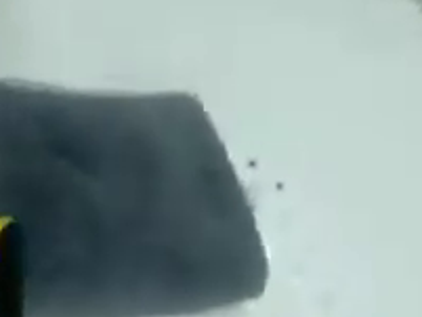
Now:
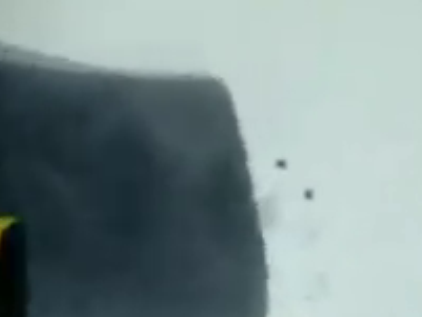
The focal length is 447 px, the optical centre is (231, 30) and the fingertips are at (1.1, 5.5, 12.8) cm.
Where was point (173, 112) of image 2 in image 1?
[161, 124]
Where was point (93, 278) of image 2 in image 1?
[106, 264]
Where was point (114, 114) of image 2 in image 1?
[113, 128]
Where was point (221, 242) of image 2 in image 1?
[217, 228]
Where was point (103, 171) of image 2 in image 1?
[114, 170]
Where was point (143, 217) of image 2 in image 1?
[148, 211]
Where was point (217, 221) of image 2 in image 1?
[211, 211]
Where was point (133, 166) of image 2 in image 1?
[137, 165]
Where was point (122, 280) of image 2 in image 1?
[132, 263]
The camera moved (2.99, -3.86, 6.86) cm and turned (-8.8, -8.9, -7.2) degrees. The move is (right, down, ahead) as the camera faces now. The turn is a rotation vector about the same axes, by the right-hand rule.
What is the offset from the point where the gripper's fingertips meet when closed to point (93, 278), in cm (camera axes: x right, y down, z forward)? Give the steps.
In image 1: (106, 264)
Lens distortion: too large to triangulate
Depth by eye ≈ 18.9 cm
Right of the camera ≈ -6.9 cm
Down from the camera ≈ 12.3 cm
From the fingertips = (right, down, depth) − fingertips = (-6.9, 12.3, 18.9) − (1.1, 5.5, 12.8) = (-8.0, 6.8, 6.1) cm
Is that point where the fingertips would close? no
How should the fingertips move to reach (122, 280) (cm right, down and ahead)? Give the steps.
In image 1: (132, 263)
Lens distortion: too large to triangulate
Depth by eye ≈ 19.5 cm
Right of the camera ≈ -5.5 cm
Down from the camera ≈ 12.6 cm
From the fingertips = (right, down, depth) − fingertips = (-5.5, 12.6, 19.5) − (1.1, 5.5, 12.8) = (-6.6, 7.1, 6.7) cm
Is that point where the fingertips would close? no
